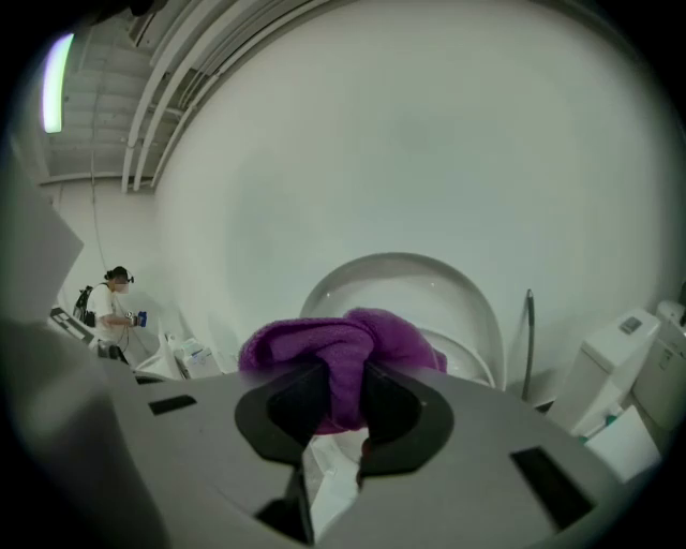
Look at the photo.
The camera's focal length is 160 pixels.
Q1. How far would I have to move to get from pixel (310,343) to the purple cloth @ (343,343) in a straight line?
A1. Best guess: 1.9 centimeters.

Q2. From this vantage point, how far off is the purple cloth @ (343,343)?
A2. 8.9 centimeters, roughly.

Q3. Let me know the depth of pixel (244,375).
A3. I'd say 6.2 centimeters.

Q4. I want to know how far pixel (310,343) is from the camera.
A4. It's about 8.5 centimeters away.

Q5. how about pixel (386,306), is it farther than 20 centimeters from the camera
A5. yes

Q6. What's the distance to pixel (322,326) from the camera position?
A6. Close to 9.1 centimeters.

